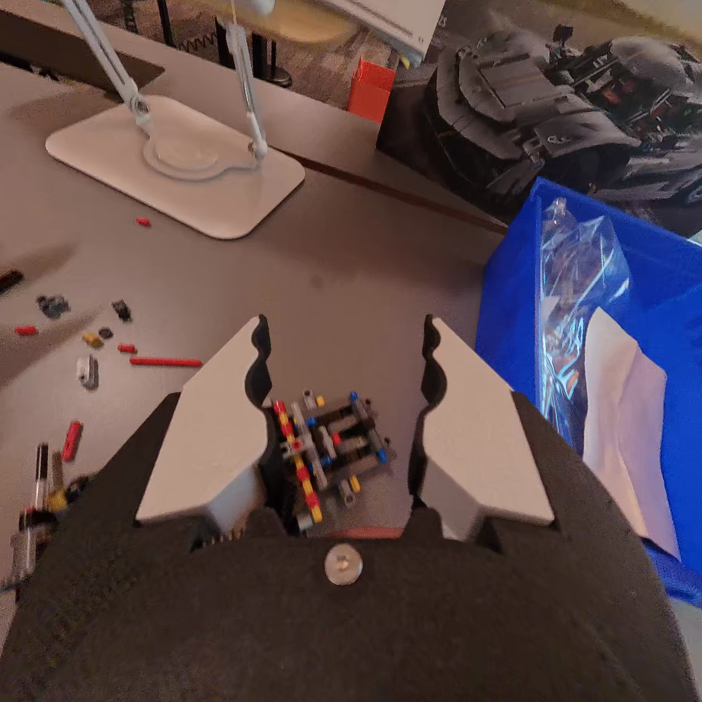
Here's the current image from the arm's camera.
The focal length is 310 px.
depth of pixel x=357, y=134
Answer in centimeters. Approx. 45.8 cm
What distance is pixel x=67, y=483 from the camera at, in centimeters? Approx. 18.7 cm
How far apart, point to point, are pixel x=67, y=483 and pixel x=683, y=424, in centimeters? Approx. 47.5 cm
For pixel x=119, y=456 and pixel x=197, y=307, whose distance to the camera is larger? Pixel x=197, y=307
How far back from the lens is pixel x=33, y=94, in centimeters? Approx. 34.2 cm
Tell me how far it is between pixel x=357, y=134 and pixel x=119, y=456. Answer in centimeters. Approx. 52.3 cm
How far does pixel x=665, y=186 lie from the point of view of this shot, in centimeters? Approx. 32.2 cm
